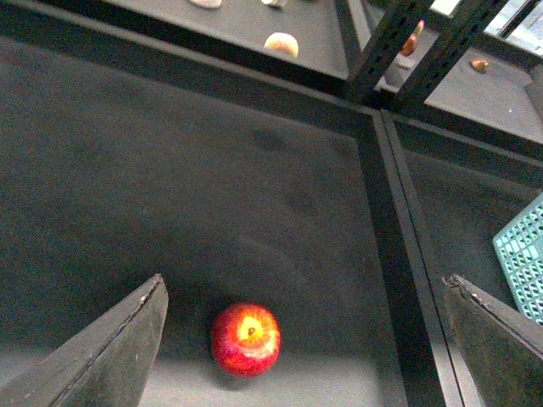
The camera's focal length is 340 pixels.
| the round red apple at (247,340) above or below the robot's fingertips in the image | Below |
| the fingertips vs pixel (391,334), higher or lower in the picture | Higher |
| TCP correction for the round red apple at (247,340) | Left by 3.5 cm / down by 23.1 cm |
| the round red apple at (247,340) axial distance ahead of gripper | 16.3 cm |
